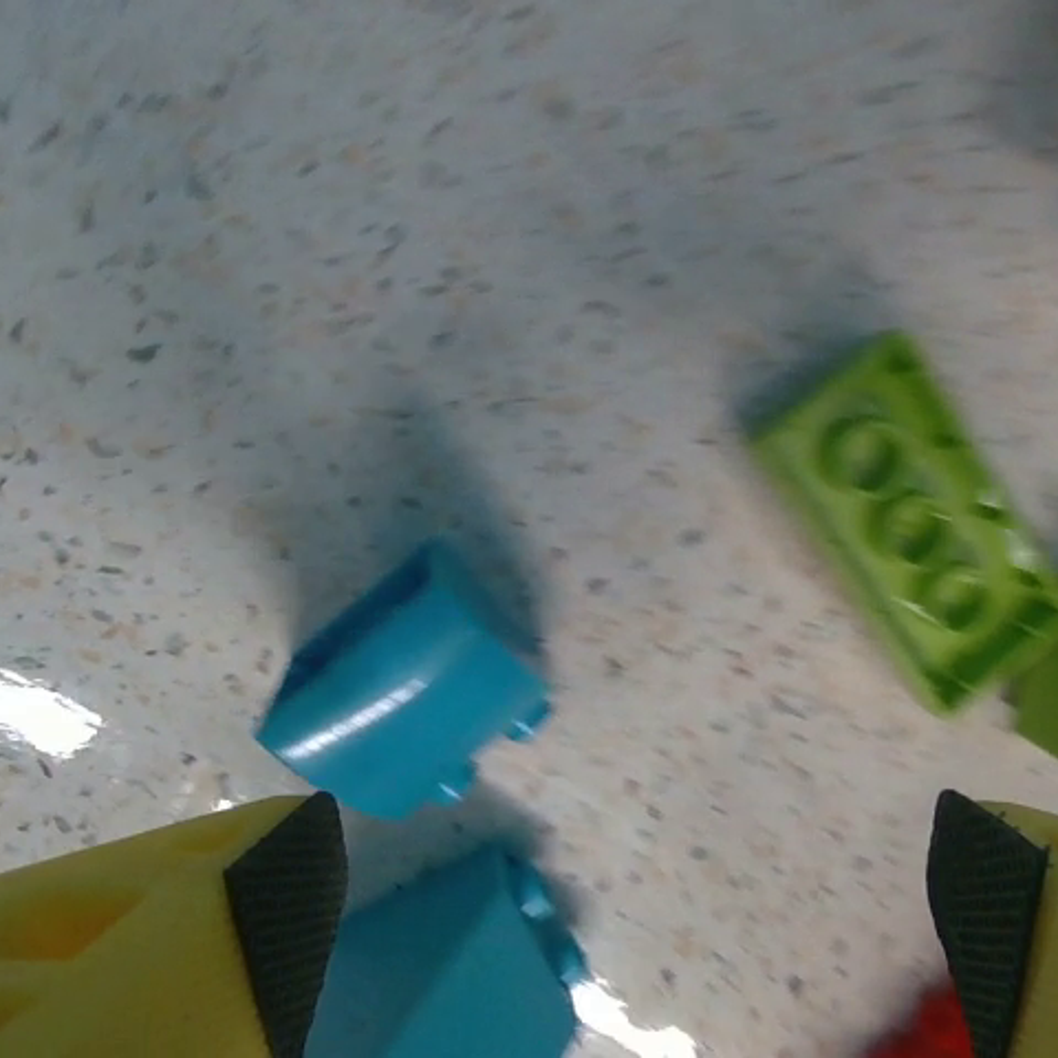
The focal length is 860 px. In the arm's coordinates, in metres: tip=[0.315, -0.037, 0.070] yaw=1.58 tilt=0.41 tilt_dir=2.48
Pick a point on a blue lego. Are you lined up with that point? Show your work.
Blue lego: pixel (389, 704)
Going straight down, the gripper lands at: (551, 671)
Error right in the image ≈ -0.027 m
Error up in the image ≈ 0.008 m, after correcting for the viewing angle (in raw pixels, the point is below the landing spot)
Image right, in the arm's axes = (cos(yaw), sin(yaw)) = (cos(1.58), sin(1.58)) = (-0.009, 1.000)
Image up, in the arm's axes = (-sin(yaw), cos(yaw)) = (-1.000, -0.009)
Move = error right × image right + error up × image up = -0.027 × (-0.009, 1.000) + 0.008 × (-1.000, -0.009) = (-0.008, -0.027) m
Target = tip + move = (0.315, -0.037) + (-0.008, -0.027) = (0.307, -0.064) m
Distance to move = √((-0.008)² + (-0.027)²) = 0.028 m
Lined up (within 0.02 m)? 0.028 ≥ 0.02, so no
